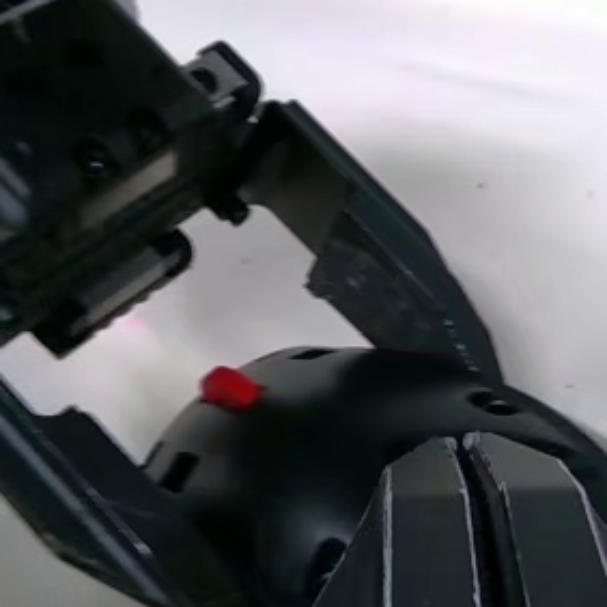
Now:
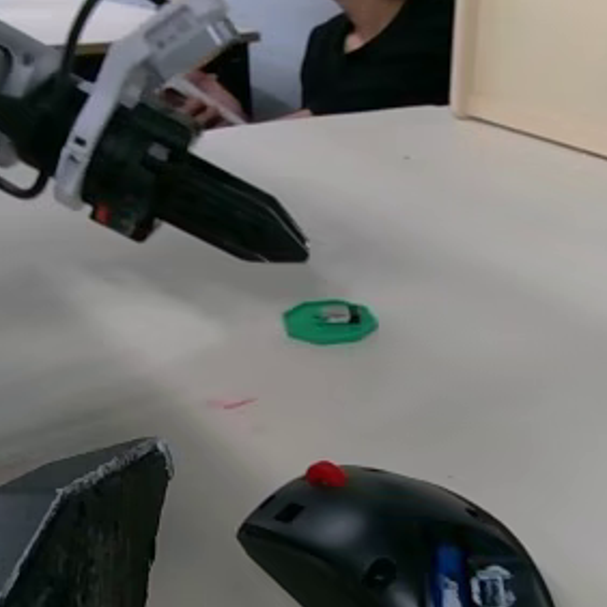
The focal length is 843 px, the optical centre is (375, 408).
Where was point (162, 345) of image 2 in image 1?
hidden
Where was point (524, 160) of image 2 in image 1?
out of view
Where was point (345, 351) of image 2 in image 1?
hidden
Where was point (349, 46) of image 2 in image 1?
out of view
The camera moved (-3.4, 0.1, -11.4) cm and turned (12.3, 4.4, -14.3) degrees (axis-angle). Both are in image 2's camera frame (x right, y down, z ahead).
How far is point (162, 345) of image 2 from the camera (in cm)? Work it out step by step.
In image 1: hidden, so can't triangulate
Estimated depth ≈ 41.0 cm
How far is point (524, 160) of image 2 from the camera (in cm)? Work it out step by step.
In image 1: out of view, so can't triangulate
Estimated depth ≈ 73.3 cm
